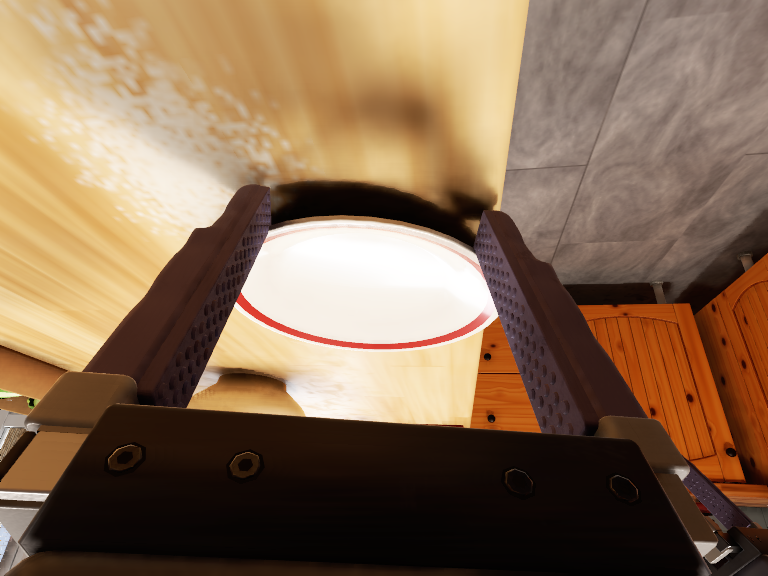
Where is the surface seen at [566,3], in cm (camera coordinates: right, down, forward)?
(40.8, -63.7, 94.8)

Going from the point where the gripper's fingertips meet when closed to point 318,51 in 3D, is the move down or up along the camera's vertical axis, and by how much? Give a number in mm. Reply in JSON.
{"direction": "up", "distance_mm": 38}

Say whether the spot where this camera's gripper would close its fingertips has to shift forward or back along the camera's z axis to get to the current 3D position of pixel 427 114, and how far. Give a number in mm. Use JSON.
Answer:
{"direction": "back", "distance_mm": 32}

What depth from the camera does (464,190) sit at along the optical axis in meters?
0.165

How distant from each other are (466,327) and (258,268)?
0.117 metres

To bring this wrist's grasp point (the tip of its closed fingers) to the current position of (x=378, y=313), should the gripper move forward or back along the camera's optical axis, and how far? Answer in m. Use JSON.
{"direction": "forward", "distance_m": 0.092}

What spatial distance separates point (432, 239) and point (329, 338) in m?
0.129

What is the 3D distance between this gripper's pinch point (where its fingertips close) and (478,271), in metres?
0.052

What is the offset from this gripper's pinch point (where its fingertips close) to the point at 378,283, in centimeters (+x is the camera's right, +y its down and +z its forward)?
(0.0, 2.5, 5.9)

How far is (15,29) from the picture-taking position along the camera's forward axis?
11.7 cm

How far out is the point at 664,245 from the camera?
173.6cm

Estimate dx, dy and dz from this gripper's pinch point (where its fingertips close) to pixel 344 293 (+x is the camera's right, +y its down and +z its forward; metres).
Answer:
(-0.019, 0.031, 0.071)

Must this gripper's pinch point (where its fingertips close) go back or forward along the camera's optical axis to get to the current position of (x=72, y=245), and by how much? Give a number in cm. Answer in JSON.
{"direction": "forward", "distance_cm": 5.1}

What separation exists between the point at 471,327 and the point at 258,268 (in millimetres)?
118

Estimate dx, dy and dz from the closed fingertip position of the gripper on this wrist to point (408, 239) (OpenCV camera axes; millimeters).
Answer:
(13, 7, 13)

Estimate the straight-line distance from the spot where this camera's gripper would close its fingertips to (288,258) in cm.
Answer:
6.1

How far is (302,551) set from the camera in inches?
1.89

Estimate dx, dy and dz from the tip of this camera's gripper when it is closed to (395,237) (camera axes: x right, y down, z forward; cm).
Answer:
(0.8, 0.6, 1.6)

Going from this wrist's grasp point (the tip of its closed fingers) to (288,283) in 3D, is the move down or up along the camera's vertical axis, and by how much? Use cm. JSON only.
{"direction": "down", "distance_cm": 2.5}

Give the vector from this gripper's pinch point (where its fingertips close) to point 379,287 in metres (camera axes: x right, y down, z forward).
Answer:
(0.001, 0.027, 0.063)
